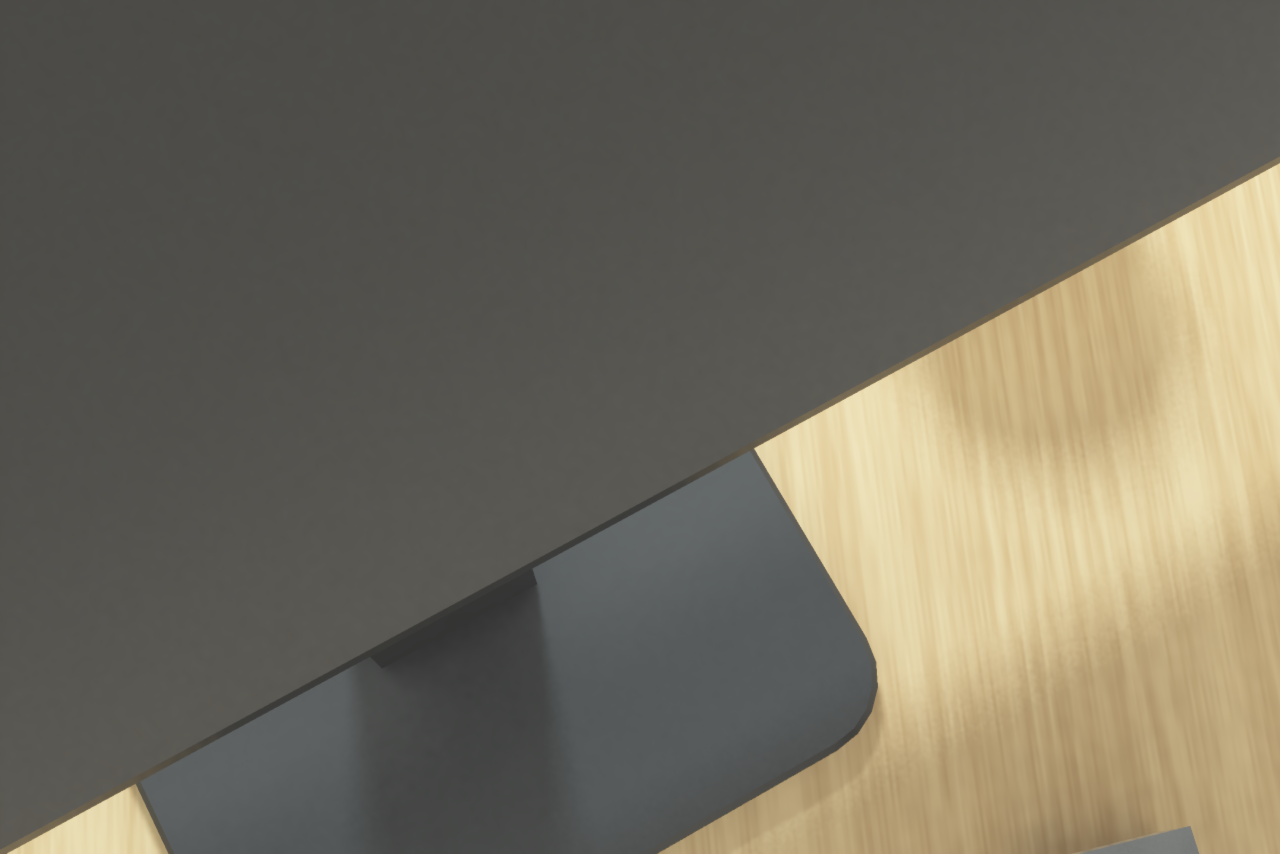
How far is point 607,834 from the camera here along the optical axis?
0.54 metres

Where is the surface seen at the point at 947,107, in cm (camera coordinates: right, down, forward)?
(5.6, -5.8, 32.1)

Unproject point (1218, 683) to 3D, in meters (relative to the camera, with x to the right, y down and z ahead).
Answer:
(0.183, 0.081, 0.561)

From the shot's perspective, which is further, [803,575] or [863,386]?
[803,575]

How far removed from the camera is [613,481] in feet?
1.46

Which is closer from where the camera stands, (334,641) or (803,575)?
(334,641)

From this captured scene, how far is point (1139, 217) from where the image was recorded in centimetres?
48.6

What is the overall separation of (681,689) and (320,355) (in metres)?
0.30

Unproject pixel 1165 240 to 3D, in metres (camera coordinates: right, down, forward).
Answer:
(0.178, -0.063, 0.602)

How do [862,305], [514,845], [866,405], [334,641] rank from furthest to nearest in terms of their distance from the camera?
[866,405]
[514,845]
[334,641]
[862,305]

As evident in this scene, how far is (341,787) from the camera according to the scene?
54.4 cm

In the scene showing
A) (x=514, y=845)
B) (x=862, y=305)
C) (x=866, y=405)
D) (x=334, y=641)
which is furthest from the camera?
(x=866, y=405)

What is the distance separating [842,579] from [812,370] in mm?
139

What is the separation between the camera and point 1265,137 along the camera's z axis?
0.48 meters

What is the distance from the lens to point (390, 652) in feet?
1.77

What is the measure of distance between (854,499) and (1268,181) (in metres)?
0.18

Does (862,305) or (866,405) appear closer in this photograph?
(862,305)

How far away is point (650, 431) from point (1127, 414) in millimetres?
230

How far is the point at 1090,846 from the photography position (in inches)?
21.57

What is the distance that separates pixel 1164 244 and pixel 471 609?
0.27 m

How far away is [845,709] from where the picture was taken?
0.55 m

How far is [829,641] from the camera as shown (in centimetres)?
55.5

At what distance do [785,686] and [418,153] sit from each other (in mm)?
351
